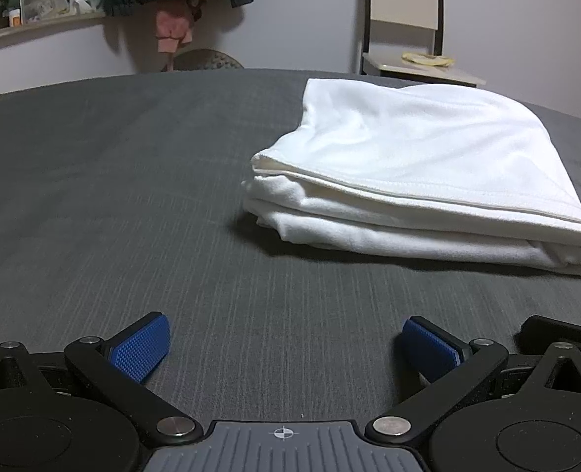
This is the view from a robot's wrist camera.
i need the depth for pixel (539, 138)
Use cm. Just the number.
24
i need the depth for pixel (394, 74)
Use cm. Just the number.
127
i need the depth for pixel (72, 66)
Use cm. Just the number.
102
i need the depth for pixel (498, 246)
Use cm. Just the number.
19
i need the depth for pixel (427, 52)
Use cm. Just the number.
156
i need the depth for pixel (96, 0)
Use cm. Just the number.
103
